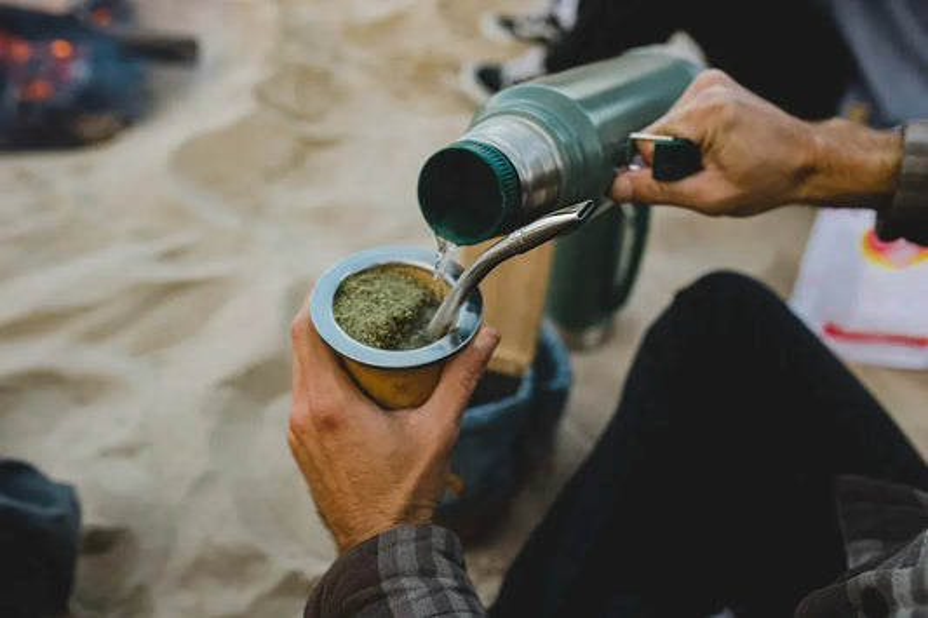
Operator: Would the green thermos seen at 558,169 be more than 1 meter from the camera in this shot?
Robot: No.
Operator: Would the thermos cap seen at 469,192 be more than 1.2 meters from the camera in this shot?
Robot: No.
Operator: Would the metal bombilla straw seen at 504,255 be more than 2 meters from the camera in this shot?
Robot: No.
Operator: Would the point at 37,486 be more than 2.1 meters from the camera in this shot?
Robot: No.
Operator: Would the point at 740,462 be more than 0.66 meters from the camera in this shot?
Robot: Yes.
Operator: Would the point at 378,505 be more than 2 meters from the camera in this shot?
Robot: No.
